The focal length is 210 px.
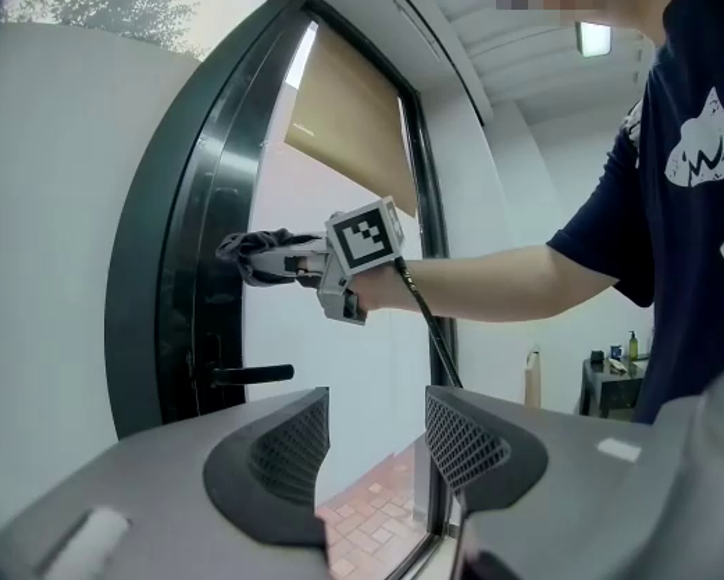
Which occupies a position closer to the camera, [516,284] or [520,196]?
[516,284]

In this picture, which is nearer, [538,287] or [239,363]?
[538,287]

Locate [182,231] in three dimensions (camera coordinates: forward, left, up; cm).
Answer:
(23.5, 24.5, 7.9)

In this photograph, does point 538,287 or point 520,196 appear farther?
point 520,196

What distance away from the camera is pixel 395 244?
219 millimetres

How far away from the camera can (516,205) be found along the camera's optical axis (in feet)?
3.540

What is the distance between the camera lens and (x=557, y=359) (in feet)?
2.742

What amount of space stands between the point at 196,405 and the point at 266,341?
0.155 meters

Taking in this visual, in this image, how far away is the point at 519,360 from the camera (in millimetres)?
693

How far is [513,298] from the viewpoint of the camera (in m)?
0.226

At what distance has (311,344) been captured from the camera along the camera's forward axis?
1.387ft

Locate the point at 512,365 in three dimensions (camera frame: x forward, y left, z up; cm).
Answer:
(70.7, -60.6, -30.7)

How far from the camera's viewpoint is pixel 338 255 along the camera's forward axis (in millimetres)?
223

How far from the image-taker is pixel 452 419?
0.070 m

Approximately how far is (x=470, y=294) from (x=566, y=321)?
44.82 inches

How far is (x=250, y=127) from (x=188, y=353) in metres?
0.429

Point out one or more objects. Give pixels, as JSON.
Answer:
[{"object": "door handle", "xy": [248, 374]}]

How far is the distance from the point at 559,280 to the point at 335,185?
1.742ft
